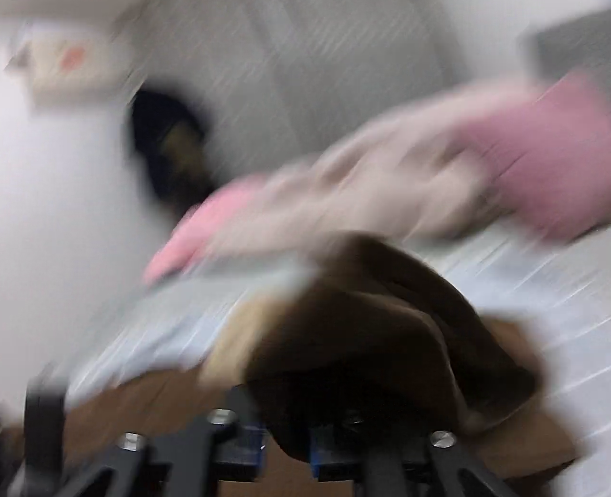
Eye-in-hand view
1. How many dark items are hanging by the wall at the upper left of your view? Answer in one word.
One
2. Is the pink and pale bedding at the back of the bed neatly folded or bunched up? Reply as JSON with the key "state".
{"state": "bunched up"}
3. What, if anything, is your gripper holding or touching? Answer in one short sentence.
My gripper is holding a piece of brown fabric.
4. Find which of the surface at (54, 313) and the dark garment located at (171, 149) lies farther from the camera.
dark garment located at (171, 149)
